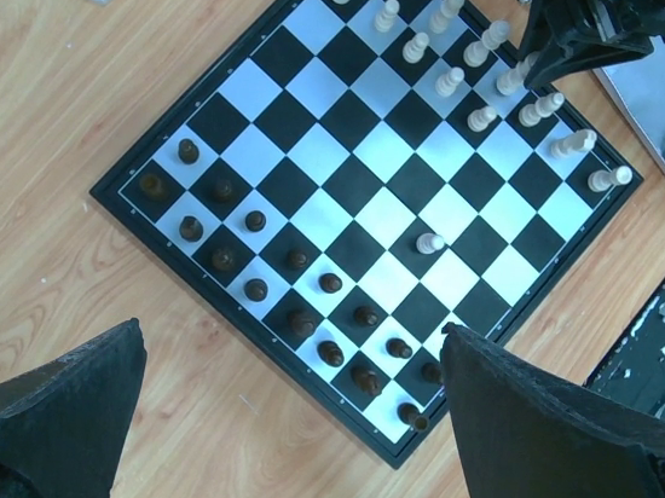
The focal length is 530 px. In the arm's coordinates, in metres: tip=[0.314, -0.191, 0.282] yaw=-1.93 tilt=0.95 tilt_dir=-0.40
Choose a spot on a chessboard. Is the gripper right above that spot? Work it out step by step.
Chessboard: at (311, 161)
Where the gripper would land: (268, 312)
Gap right in the image ~ 0.030 m
Gap up in the image ~ 0.116 m
Image right, in the arm's axes = (cos(yaw), sin(yaw)) = (cos(-1.93), sin(-1.93)) = (-0.352, -0.936)
Image up, in the arm's axes = (-sin(yaw), cos(yaw)) = (0.936, -0.352)
Move = gap right * image right + gap up * image up = 0.030 * (-0.352, -0.936) + 0.116 * (0.936, -0.352) = (0.098, -0.069) m
New position = tip + move = (0.314, -0.191) + (0.098, -0.069) = (0.412, -0.260) m
Distance to move = sqrt(0.098**2 + (-0.069)**2) = 0.120 m
Lined up (within 0.02 m)? 0.120 >= 0.02, so no
